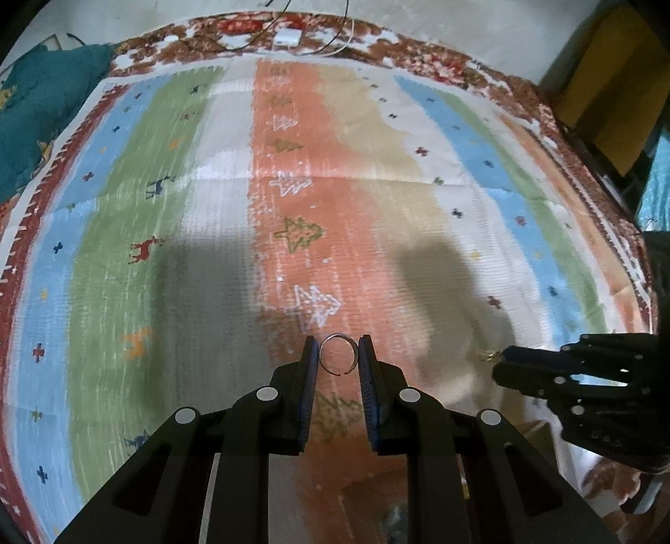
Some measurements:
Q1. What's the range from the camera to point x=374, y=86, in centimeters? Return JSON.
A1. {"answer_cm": 44.5}

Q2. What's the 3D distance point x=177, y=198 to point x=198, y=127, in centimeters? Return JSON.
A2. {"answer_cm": 13.6}

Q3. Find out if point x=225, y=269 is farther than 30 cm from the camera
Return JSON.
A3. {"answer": false}

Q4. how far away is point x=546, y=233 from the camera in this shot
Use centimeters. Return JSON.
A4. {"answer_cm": 34.1}

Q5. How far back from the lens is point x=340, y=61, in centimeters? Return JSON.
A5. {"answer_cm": 49.3}

